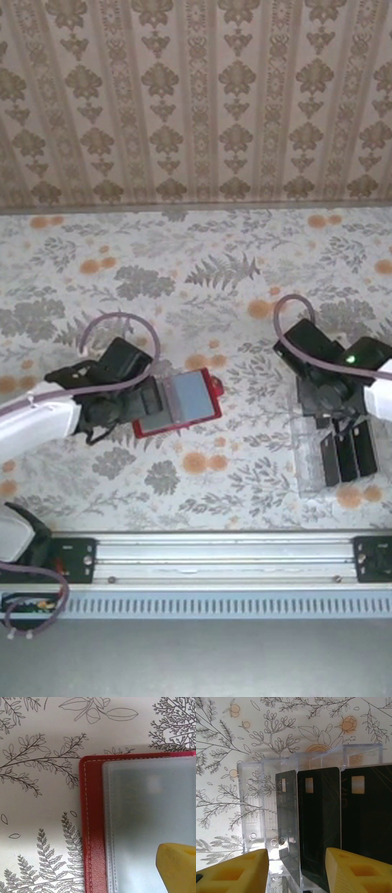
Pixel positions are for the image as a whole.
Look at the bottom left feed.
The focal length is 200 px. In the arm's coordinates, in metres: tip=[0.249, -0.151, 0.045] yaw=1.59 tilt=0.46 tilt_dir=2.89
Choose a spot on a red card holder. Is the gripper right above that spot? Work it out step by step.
Red card holder: pixel (90, 829)
Where the gripper would land: (65, 831)
Error right in the image ≈ 0.016 m
Error up in the image ≈ 0.001 m
Image right, in the arm's axes = (cos(yaw), sin(yaw)) = (cos(1.59), sin(1.59)) = (-0.019, 1.000)
Image up, in the arm's axes = (-sin(yaw), cos(yaw)) = (-1.000, -0.019)
Move = error right × image right + error up × image up = 0.016 × (-0.019, 1.000) + 0.001 × (-1.000, -0.019) = (-0.001, 0.016) m
Target = tip + move = (0.249, -0.151) + (-0.001, 0.016) = (0.248, -0.135) m
Distance to move = √((-0.001)² + 0.016²) = 0.016 m
Lined up (within 0.02 m)? 0.016 < 0.02, so yes
